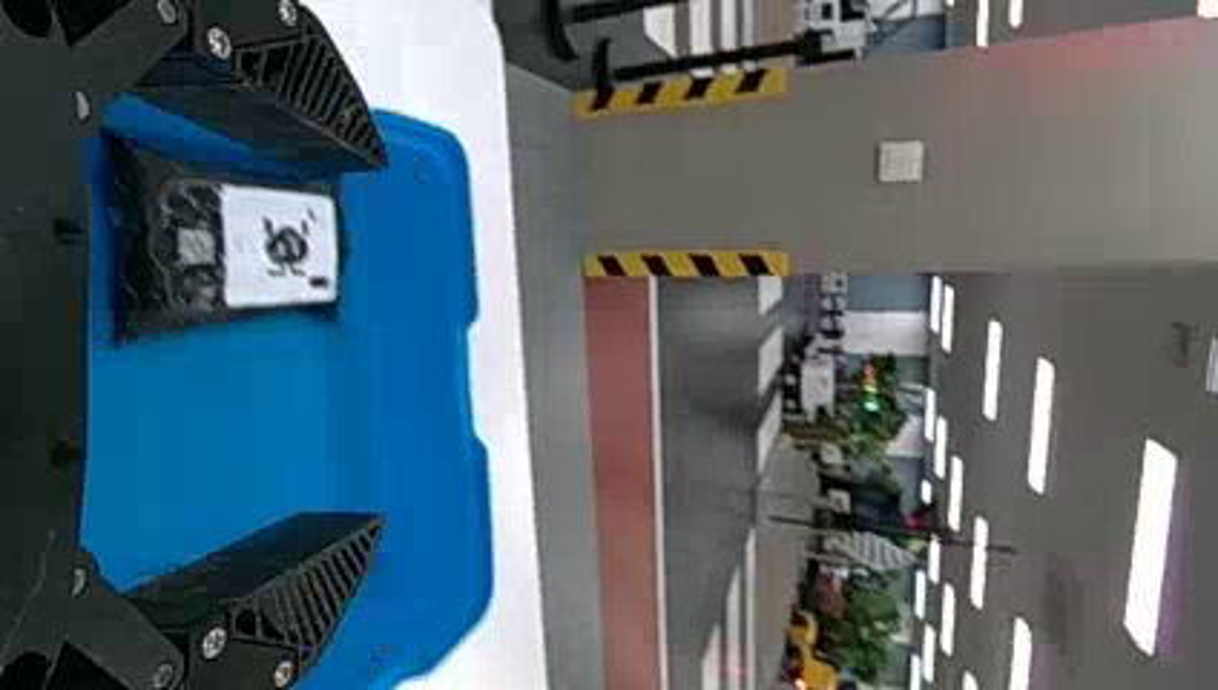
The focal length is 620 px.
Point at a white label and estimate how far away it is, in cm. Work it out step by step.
Location: (280, 222)
Edges: (280, 191), (280, 303)
Size in pixels = 303 − 191 = 112 px
Actual size ≈ 5.6 cm
Distance = focal length × actual size ÷ size in pixels = 620 × 5.6 ÷ 112 = 31.0 cm
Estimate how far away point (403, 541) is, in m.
0.423
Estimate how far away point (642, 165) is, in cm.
238.0
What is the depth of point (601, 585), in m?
2.941
